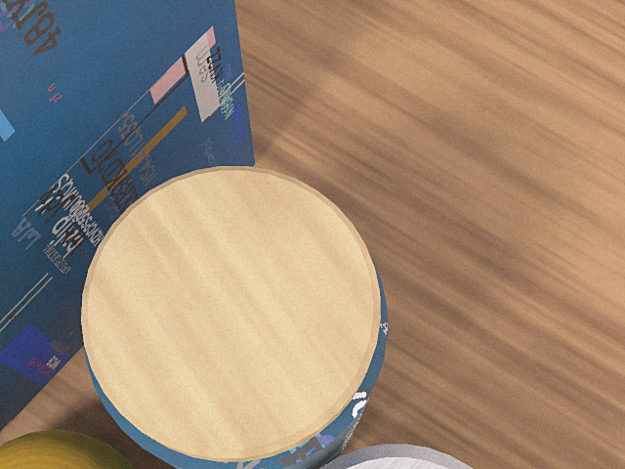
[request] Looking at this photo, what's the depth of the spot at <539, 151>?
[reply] 429 millimeters
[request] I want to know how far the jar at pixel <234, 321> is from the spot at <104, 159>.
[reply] 75 millimeters
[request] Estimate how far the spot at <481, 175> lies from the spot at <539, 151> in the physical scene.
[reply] 27 millimeters
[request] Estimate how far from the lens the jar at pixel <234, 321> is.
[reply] 253 millimeters
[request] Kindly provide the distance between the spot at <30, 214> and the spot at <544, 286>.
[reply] 216 millimeters
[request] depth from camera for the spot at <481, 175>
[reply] 425 millimeters
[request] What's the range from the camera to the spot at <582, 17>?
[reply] 447 millimeters
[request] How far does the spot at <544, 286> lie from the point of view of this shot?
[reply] 412 millimeters
